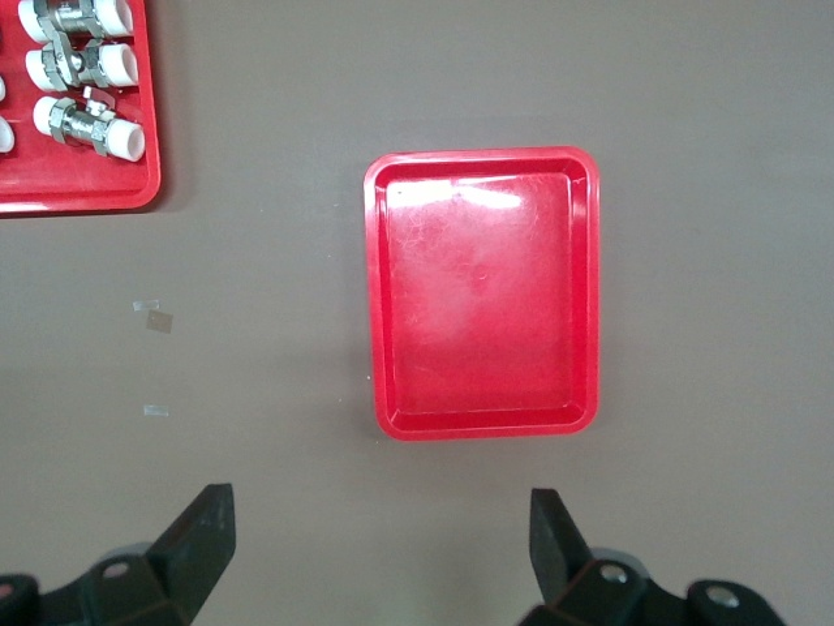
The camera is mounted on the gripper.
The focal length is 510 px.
> I'm wondering whether the plain red tray at pixel 482,235 is less wide than 5 inches. Reply YES or NO.
NO.
> Give me the range from the camera to the plain red tray at pixel 482,235. I need it in inches.
23.6 inches.
